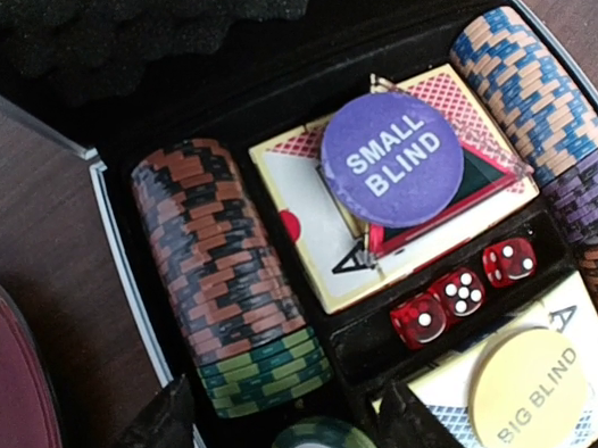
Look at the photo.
How far must the end effector travel sideways and vertically to aim directly at the purple disc at (391, 155), in inches? No need to be exact. Tell me briefly.

Adjust 1 inch to the right and 2 inches up.

Gripper needs to face the red die at (511, 260). What's the shift across and up/down, in inches? No need to be exact. Reply in plain English.

Needs 3 inches to the right and 1 inch up to point at the red die at (511, 260).

Give me the side offset to the yellow disc at (528, 393), measured from the fingertips. Answer in inches. No need to be exact. Tell me briefly.

Just about 3 inches to the right.

Depth reading at the red die at (511, 260), in inches? No need to be exact. Tell me briefly.

I'd say 5 inches.

Looking at this photo, what's the depth of the purple disc at (391, 155), in inches? No need to be exact. Tell me briefly.

Roughly 5 inches.

